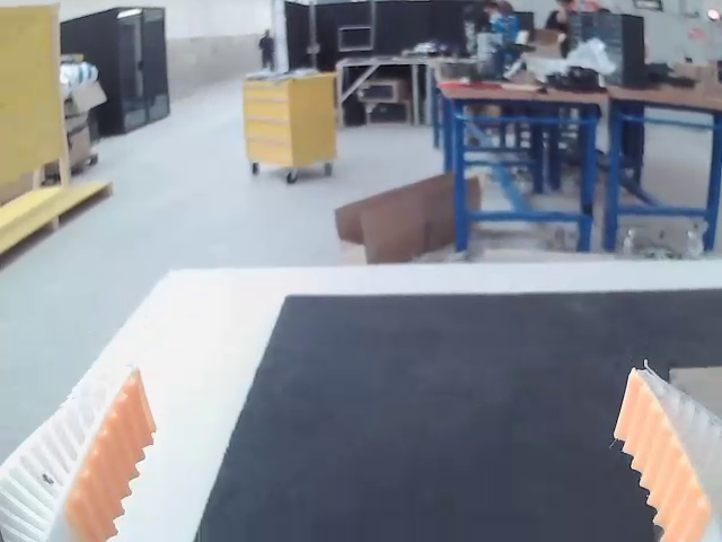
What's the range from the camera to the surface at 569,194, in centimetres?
The camera is 403.2 cm from the surface at 569,194.
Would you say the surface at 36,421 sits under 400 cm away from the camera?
Yep
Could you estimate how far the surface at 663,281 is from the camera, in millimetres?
997 mm or so.
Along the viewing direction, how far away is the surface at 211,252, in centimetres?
The depth is 337.2 cm.
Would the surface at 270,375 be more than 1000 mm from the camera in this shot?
Nope
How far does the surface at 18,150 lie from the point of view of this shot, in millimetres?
Approximately 4028 mm.
